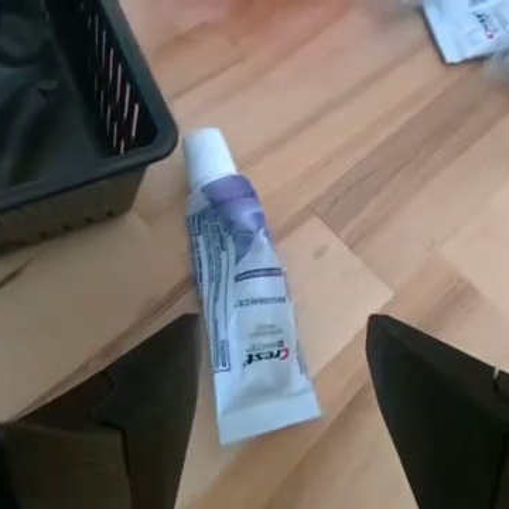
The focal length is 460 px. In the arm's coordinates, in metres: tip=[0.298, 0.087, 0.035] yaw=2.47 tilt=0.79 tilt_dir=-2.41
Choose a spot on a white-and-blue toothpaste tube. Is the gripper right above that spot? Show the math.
White-and-blue toothpaste tube: at (262, 381)
Going straight down, the gripper lands at: (264, 363)
Error right in the image ≈ 0.000 m
Error up in the image ≈ -0.005 m
Image right, in the arm's axes = (cos(yaw), sin(yaw)) = (cos(2.47), sin(2.47)) = (-0.783, 0.622)
Image up, in the arm's axes = (-sin(yaw), cos(yaw)) = (-0.622, -0.783)
Move = error right * image right + error up * image up = 0.000 * (-0.783, 0.622) + (-0.005) * (-0.622, -0.783) = (0.003, 0.004) m
Goal = tip + move = (0.298, 0.087) + (0.003, 0.004) = (0.301, 0.091) m
Length of the move = sqrt(0.003^2 + 0.004^2) = 0.005 m
Lined up (within 0.02 m)? 0.005 < 0.02, so yes
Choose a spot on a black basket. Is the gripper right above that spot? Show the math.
Black basket: at (4, 217)
Going straight down, the gripper lands at: (264, 363)
Error right in the image ≈ -0.069 m
Error up in the image ≈ 0.027 m
Image right, in the arm's axes = (cos(yaw), sin(yaw)) = (cos(2.47), sin(2.47)) = (-0.783, 0.622)
Image up, in the arm's axes = (-sin(yaw), cos(yaw)) = (-0.622, -0.783)
Move = error right * image right + error up * image up = -0.069 * (-0.783, 0.622) + 0.027 * (-0.622, -0.783) = (0.037, -0.064) m
Goal = tip + move = (0.298, 0.087) + (0.037, -0.064) = (0.335, 0.023) m
Length of the move = sqrt(0.037^2 + (-0.064)^2) = 0.074 m
Lined up (within 0.02 m)? 0.074 >= 0.02, so no
